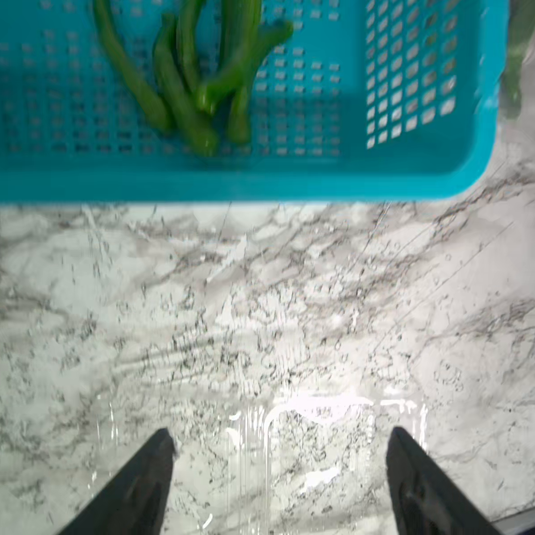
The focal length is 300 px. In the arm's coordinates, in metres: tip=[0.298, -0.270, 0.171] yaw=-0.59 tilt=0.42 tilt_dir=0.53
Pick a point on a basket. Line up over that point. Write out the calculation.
Basket: at (161, 185)
Spot straight below the gripper: (236, 318)
Gap right in the picture ~ -0.040 m
Gap up in the picture ~ 0.084 m
Picture right, in the arm's axes = (cos(yaw), sin(yaw)) = (cos(-0.59), sin(-0.59)) = (0.831, -0.556)
Picture up, in the arm's axes = (-sin(yaw), cos(yaw)) = (0.556, 0.831)
Move = gap right * picture right + gap up * picture up = -0.040 * (0.831, -0.556) + 0.084 * (0.556, 0.831) = (0.013, 0.092) m
Goal = tip + move = (0.298, -0.270) + (0.013, 0.092) = (0.311, -0.178) m
Length of the move = sqrt(0.013**2 + 0.092**2) = 0.093 m
Lined up before moving (within 0.02 m)? 0.093 >= 0.02, so no
